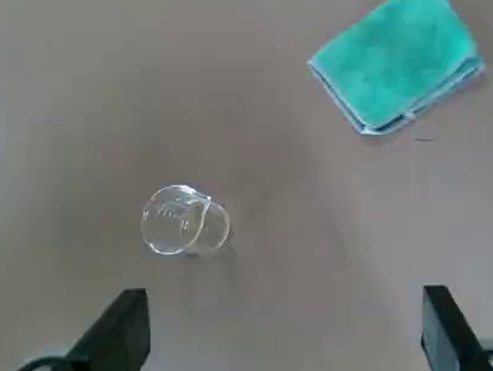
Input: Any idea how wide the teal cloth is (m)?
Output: 0.147 m.
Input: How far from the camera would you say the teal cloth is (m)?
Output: 0.468 m.
